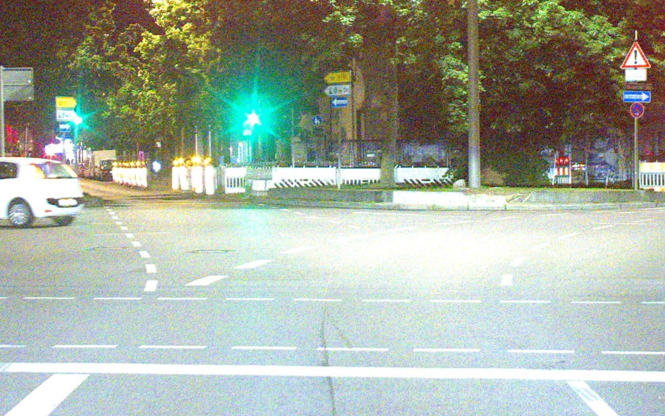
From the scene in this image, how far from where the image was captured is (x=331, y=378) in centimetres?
1150

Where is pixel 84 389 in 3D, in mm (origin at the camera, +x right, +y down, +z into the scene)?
(-1599, 1163, 10903)

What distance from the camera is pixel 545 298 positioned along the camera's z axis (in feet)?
57.7

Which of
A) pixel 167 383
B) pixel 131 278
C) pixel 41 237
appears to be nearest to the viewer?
pixel 167 383

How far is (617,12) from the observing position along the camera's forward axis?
170 ft

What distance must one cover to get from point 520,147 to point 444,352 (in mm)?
39723

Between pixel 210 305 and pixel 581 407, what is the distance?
7.14 m

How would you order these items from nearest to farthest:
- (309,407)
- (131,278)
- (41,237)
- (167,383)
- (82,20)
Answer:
(309,407) < (167,383) < (131,278) < (41,237) < (82,20)

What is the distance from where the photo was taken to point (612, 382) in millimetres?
11285

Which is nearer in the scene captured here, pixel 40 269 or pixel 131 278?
pixel 131 278

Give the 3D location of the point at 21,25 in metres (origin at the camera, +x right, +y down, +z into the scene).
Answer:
(-12.48, -7.24, 67.55)

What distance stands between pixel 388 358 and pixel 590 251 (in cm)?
1256

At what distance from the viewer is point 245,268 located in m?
22.2

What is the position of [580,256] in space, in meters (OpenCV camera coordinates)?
(3.45, 0.67, 23.50)

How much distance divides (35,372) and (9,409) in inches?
69.3

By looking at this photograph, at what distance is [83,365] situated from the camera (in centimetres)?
1213

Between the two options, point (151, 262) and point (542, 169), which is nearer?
point (151, 262)

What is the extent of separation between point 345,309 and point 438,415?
6.57m

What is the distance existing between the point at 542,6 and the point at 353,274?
28878 mm

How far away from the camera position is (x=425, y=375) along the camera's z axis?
11.6 m

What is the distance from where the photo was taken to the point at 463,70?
4723 centimetres

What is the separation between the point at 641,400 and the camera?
10.5 metres

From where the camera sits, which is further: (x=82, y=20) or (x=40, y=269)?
(x=82, y=20)
